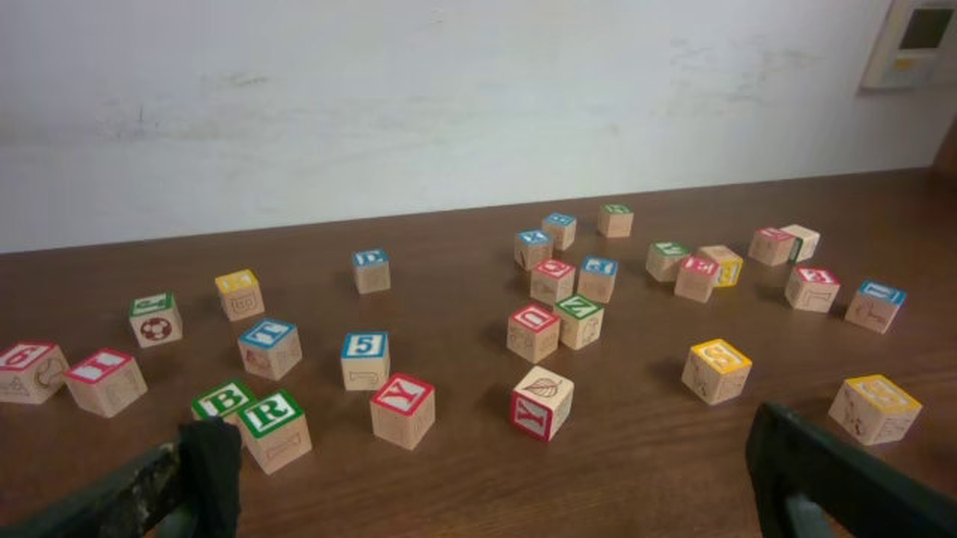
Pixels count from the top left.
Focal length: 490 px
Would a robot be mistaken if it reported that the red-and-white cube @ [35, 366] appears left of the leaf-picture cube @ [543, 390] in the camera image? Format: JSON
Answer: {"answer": "no"}
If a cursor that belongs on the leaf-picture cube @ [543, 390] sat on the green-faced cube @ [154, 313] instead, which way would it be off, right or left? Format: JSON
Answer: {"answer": "left"}
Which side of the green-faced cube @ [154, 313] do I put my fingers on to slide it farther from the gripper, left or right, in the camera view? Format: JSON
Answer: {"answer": "right"}
